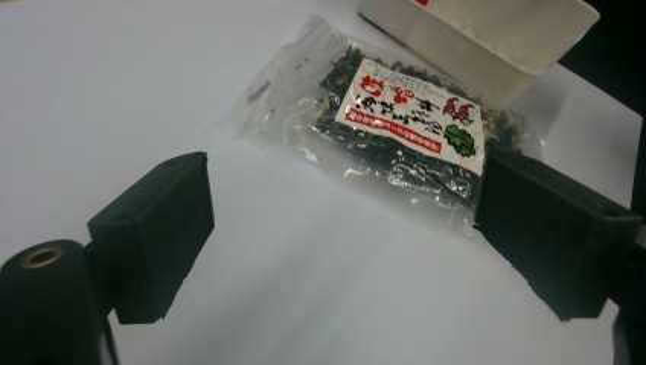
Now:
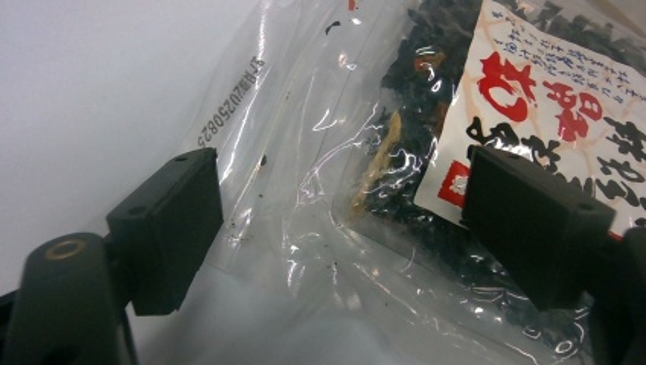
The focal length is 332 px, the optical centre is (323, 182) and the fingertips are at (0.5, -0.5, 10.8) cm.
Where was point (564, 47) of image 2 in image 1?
[400, 75]
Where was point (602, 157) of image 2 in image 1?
[413, 109]
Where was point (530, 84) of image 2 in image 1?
[383, 86]
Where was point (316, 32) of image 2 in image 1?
[291, 69]
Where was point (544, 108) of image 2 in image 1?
[388, 93]
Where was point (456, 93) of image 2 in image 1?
[349, 87]
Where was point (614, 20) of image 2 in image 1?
[430, 68]
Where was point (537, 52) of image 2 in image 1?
[387, 76]
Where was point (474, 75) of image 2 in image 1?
[358, 82]
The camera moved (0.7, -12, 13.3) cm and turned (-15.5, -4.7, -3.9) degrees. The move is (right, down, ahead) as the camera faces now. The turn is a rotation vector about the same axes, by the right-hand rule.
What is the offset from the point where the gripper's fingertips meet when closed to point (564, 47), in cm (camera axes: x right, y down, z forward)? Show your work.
Match in image 1: (400, 75)
Lens distortion: small
Corrected for the turn = (400, 75) rotated by (15.5, 4.7, 3.9) degrees = (454, -33)
Shift in x = 454 - 564 = -110 px
Pixels from centre = 454 - 323 = 131 px
Depth = (focal length * move right - pixels from centre * move ahead) / shift = (332 * 0.7 - 131 * 13.3) / (-110) = (232.4 - 1742.3) / (-110) = -1509.9 / (-110) = 13.7 cm
Right of the camera: about 10.1 cm
Down from the camera: about -5.7 cm
Offset = (right, down, depth) - fingertips = (10.1, -5.7, 13.7) - (0.5, -0.5, 10.8) = (9.6, -5.2, 2.9) cm
Between the fingers? no
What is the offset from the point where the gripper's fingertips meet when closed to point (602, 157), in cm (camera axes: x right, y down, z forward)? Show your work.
Match in image 1: (413, 109)
Lens distortion: small
Corrected for the turn = (413, 109) rotated by (15.5, 4.7, 3.9) degrees = (463, 11)
Shift in y = 11 - 157 = -146 px
Pixels from centre = 11 - 182 = -171 px
Depth = (focal length * move down - pixels from centre * move ahead) / shift = (332 * (-12) - (-171) * 13.3) / (-146) = (-3984 - (-2274.3)) / (-146) = -1709.7 / (-146) = 11.7 cm
Right of the camera: about 10.0 cm
Down from the camera: about -0.9 cm
Offset = (right, down, depth) - fingertips = (10.0, -0.9, 11.7) - (0.5, -0.5, 10.8) = (9.5, -0.4, 0.9) cm
Between the fingers? no
